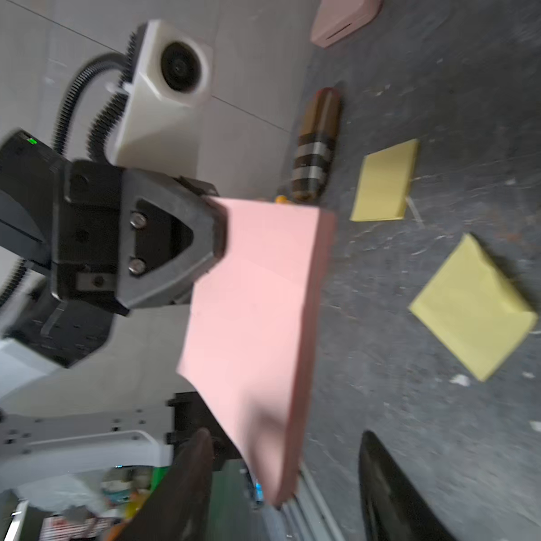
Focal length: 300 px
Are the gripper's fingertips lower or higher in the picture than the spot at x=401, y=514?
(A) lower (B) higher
B
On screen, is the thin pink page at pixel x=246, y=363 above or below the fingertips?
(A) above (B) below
A
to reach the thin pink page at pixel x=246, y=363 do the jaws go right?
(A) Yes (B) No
B
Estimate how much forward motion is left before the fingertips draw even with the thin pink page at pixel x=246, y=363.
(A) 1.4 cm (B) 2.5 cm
A
